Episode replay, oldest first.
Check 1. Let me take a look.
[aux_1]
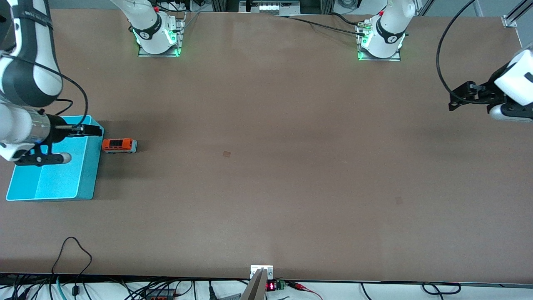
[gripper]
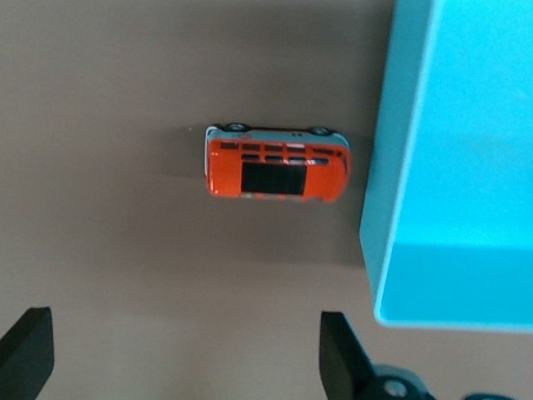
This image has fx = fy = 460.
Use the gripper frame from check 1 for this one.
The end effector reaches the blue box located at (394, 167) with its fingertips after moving 13.1 centimetres to the right, 3.5 centimetres up and 15.0 centimetres forward.
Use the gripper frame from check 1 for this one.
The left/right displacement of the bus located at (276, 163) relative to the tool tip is 5.6 centimetres to the right.
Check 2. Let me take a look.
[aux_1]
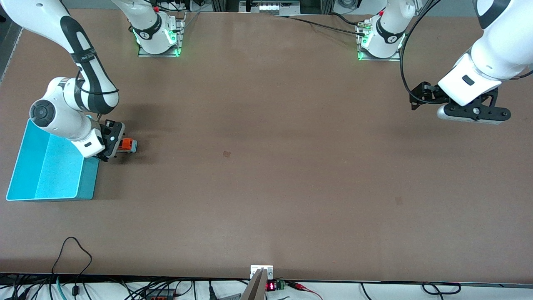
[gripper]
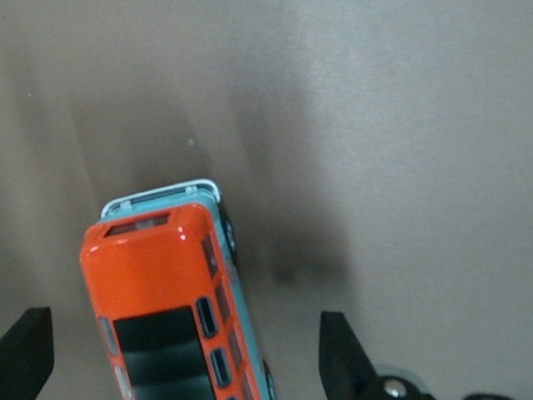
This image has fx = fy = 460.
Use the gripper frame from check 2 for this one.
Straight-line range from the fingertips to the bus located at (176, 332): 2.3 centimetres.
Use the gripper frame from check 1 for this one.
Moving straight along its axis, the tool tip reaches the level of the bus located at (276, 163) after 19.4 centimetres.
